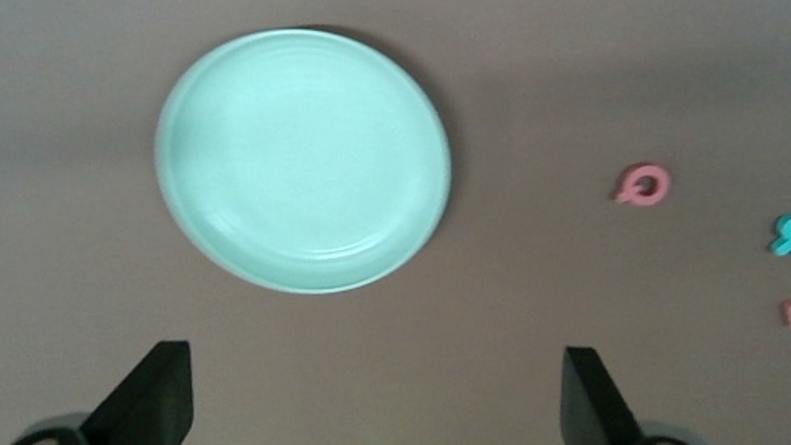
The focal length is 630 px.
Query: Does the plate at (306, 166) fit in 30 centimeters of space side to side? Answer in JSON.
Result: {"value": true}
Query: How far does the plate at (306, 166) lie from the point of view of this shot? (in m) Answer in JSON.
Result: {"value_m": 0.459}
